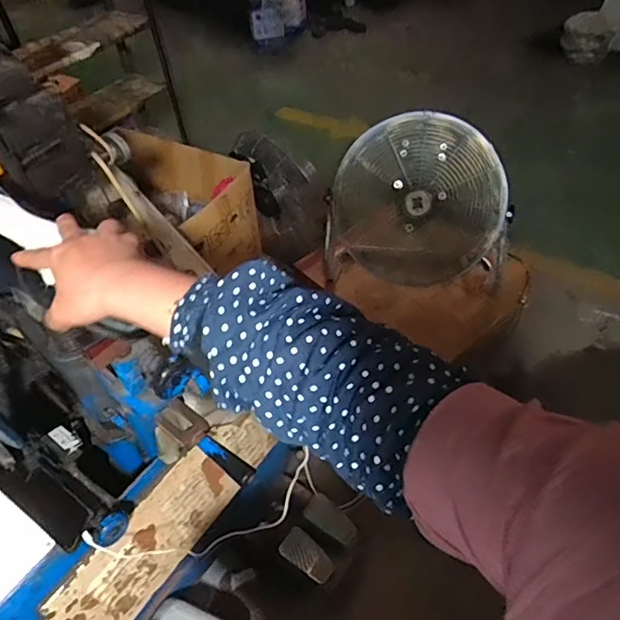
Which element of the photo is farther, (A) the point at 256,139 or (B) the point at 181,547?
(A) the point at 256,139

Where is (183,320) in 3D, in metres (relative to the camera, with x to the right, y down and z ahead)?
(-0.103, 0.008, 0.410)

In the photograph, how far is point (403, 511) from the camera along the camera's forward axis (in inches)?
12.74

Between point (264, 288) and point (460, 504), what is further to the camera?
point (264, 288)

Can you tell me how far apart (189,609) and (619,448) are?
3.715ft

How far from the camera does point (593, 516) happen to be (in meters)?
0.21

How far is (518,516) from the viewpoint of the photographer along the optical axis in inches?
9.34

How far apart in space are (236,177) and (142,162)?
13.79 inches

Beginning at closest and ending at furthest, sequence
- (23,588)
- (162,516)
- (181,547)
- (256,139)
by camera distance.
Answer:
(23,588)
(162,516)
(181,547)
(256,139)

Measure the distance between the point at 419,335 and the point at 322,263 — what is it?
437mm

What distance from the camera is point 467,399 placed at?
0.31m

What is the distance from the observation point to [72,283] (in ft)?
1.48

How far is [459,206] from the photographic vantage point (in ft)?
5.11

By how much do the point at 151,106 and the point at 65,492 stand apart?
63.61 inches

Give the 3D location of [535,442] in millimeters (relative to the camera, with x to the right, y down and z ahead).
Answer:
(113, 66, 252)

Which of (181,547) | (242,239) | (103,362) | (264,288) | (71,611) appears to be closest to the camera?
(264,288)

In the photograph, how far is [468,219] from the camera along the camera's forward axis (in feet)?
5.17

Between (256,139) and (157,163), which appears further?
(256,139)

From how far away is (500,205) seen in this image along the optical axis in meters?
1.44

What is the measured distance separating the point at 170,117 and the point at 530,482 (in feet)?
6.80

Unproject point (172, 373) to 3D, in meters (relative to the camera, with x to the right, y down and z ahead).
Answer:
(-0.163, 0.075, 0.596)

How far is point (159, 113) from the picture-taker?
2.01m

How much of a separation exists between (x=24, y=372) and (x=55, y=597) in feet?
1.66
